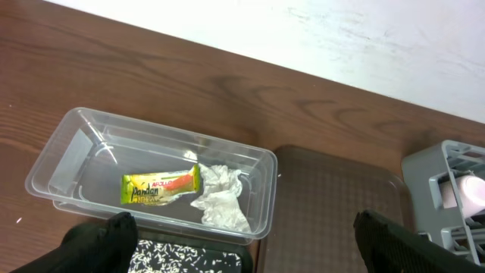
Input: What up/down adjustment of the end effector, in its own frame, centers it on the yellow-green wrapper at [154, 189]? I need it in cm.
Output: Shift 19.0 centimeters down.
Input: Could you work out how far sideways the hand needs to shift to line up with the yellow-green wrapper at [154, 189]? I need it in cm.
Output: About 15.1 centimeters to the left.
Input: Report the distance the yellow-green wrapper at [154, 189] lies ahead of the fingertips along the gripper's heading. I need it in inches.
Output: Roughly 10.3 inches.
